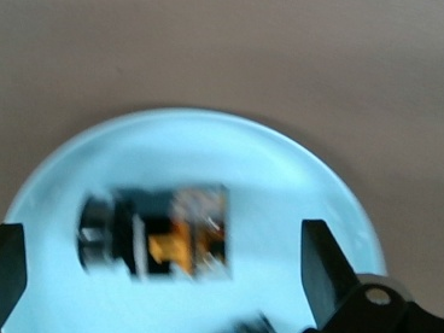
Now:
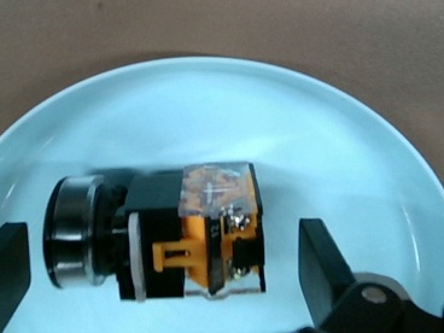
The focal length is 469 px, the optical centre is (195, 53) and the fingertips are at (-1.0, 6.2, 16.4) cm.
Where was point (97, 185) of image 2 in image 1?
[113, 199]
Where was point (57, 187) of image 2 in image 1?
[85, 200]
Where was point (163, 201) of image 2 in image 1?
[160, 212]
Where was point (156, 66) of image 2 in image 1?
[155, 116]
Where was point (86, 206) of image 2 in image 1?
[105, 214]
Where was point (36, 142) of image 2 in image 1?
[70, 168]
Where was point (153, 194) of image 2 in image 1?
[154, 207]
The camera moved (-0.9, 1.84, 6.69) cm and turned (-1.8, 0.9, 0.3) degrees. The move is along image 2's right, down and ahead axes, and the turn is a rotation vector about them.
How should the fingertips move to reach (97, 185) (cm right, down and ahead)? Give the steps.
In image 1: (113, 199)
Lens distortion: small, but there's too little parallax to triangulate reliably
Depth ≈ 15.3 cm
Right of the camera = (x - centre x) · depth / focal length = (97 - 195) · 15.3 / 469 = -3.2 cm
Down from the camera = (y - centre y) · depth / focal length = (185 - 53) · 15.3 / 469 = 4.3 cm
Offset = (right, down, depth) - fingertips = (-3.2, 4.3, 15.3) - (-1.0, 6.2, 16.4) = (-2.2, -1.9, -1.1) cm
Is that point where the fingertips would close? no
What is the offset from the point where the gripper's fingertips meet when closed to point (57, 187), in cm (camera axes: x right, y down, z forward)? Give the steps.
In image 1: (85, 200)
Lens distortion: small
With the camera's turn undone = (85, 200) rotated by (1.8, -0.9, -0.3) degrees = (79, 185)
Parallax in x = 79 - 57 = 22 px
Pixels from centre = 79 - 195 = -116 px
Depth = (focal length · move right - pixels from centre · move ahead) / parallax = (469 · (-0.9) - (-116) · 6.69) / 22 = (-422.1 - (-776.04)) / 22 = 353.94 / 22 = 16.1 cm
Right of the camera = (x - centre x) · depth / focal length = (57 - 195) · 16.1 / 469 = -4.7 cm
Down from the camera = (y - centre y) · depth / focal length = (187 - 53) · 16.1 / 469 = 4.6 cm
Offset = (right, down, depth) - fingertips = (-4.7, 4.6, 16.1) - (-1.0, 6.2, 16.4) = (-3.7, -1.6, -0.3) cm
Is that point where the fingertips would close? maybe
